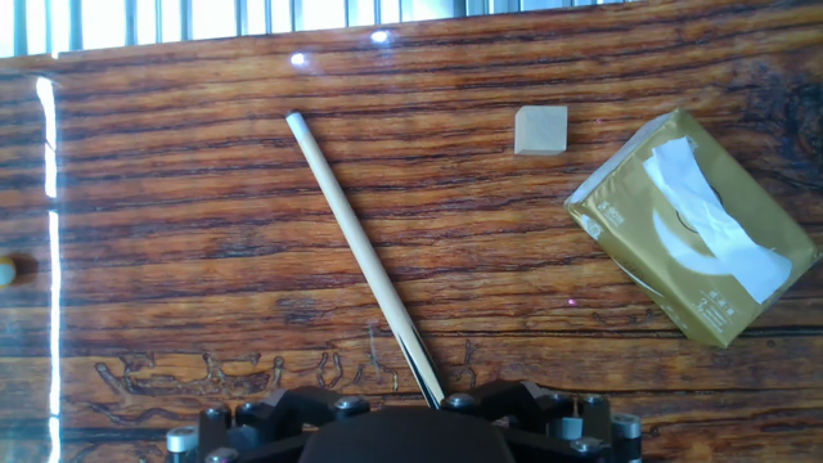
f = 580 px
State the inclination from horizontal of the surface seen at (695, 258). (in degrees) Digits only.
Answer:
33
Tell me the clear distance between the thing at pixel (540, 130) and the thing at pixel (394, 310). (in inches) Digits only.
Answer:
4.8
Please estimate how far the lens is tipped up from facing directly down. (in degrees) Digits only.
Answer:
0
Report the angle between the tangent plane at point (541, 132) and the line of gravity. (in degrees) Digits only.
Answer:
89
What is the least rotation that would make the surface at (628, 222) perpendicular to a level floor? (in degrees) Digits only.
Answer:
85
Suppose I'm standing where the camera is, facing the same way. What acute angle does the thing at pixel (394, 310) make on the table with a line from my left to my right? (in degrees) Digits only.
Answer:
63
